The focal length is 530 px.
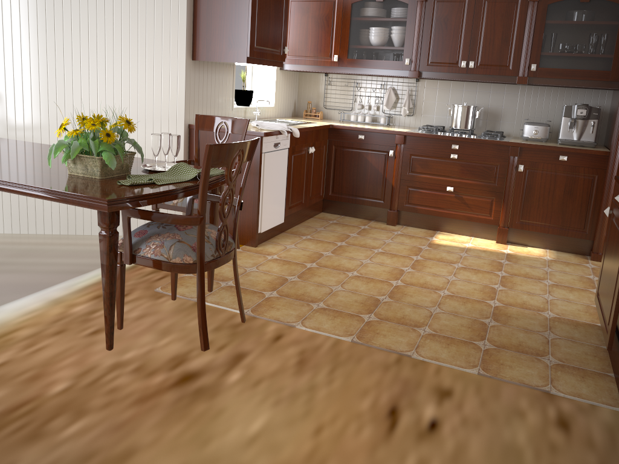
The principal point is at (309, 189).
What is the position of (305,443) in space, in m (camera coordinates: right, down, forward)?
(-0.01, 0.84, 1.76)

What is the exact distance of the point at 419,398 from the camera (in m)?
2.06

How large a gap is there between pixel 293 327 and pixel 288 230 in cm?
168

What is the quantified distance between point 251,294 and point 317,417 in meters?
1.10

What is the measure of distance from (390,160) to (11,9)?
298 cm

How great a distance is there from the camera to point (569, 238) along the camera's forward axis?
410cm

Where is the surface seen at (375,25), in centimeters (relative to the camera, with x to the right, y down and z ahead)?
(56, -139, 454)

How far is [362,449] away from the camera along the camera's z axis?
5.74 ft

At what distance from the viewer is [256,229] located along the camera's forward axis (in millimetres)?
3713

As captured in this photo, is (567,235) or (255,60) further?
(567,235)

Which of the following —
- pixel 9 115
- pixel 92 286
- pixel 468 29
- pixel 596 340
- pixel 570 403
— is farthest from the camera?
pixel 468 29

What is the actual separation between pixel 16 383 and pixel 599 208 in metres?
3.82

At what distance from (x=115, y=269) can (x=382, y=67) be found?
10.9ft

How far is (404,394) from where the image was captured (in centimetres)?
208

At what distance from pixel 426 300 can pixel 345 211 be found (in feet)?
6.17

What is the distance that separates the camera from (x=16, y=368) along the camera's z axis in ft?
6.83

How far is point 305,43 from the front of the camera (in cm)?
481

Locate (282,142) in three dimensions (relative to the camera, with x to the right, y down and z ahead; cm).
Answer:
(-20, -34, 389)

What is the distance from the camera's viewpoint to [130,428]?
1773 millimetres

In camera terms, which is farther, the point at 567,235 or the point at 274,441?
the point at 567,235

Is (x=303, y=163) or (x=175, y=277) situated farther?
(x=303, y=163)

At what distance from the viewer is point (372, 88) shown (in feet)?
16.7

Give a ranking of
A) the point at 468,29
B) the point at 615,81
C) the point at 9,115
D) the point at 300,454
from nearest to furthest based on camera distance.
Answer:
the point at 300,454 → the point at 9,115 → the point at 615,81 → the point at 468,29
